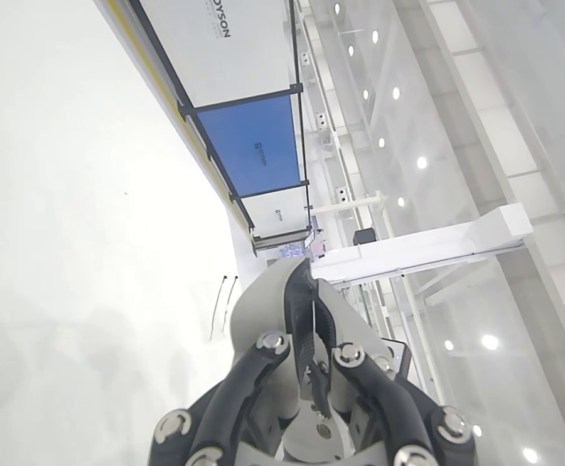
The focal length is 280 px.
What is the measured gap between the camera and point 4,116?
19.4cm

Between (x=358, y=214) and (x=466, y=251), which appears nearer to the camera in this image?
(x=466, y=251)

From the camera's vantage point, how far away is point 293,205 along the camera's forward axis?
3009 mm

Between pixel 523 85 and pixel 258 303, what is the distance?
3.934 m

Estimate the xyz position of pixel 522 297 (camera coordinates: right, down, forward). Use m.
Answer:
(2.499, 0.676, 2.622)

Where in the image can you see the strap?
[313,318]

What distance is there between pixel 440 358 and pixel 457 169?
2.821 metres

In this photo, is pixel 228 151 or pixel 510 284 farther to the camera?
pixel 510 284

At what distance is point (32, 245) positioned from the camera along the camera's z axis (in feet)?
0.624

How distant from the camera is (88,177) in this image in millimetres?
258

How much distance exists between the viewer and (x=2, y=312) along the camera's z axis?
0.161m

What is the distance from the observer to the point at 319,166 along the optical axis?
4.797 meters

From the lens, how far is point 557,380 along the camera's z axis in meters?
2.299

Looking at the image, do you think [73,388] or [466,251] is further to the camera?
[466,251]

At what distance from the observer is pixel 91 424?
0.195 m

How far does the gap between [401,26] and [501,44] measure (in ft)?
4.771

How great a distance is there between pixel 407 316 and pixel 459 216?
1.934 meters

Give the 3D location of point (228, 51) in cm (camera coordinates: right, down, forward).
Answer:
(-27.5, -96.5, 167.5)
